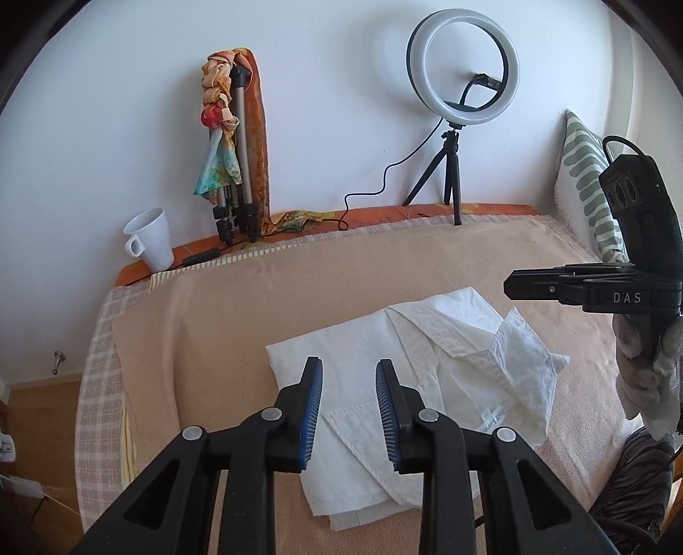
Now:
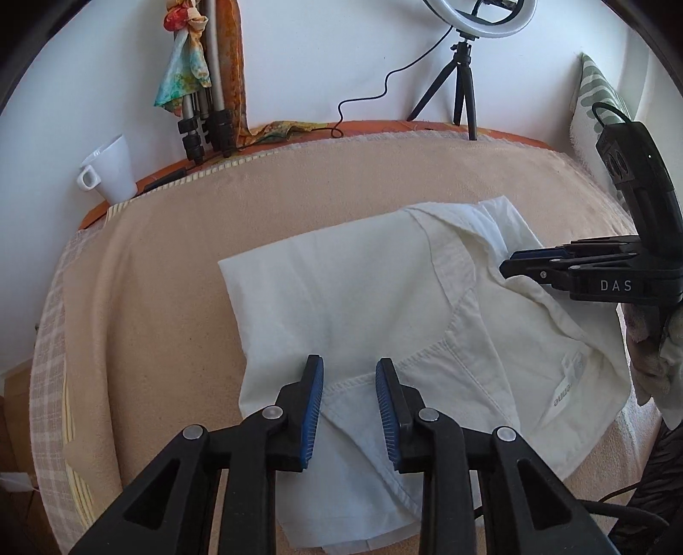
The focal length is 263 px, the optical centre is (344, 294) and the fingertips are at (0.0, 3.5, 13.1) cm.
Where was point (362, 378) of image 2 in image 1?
[361, 406]
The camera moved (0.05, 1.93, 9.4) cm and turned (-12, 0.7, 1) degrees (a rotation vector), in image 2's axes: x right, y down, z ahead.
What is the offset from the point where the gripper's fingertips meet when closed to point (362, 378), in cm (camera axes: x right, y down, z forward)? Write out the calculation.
Same point in image 1: (361, 406)
Lens distortion: too large to triangulate
Depth by eye ≈ 13.3 cm
Right of the camera ≈ 0.9 cm
Down from the camera ≈ 4.4 cm
Offset = (right, down, depth) - fingertips = (0.9, 4.4, 13.3) - (0.0, 3.5, 13.1) = (0.9, 0.9, 0.2) cm
If I closed now, would that point be between the fingertips? yes
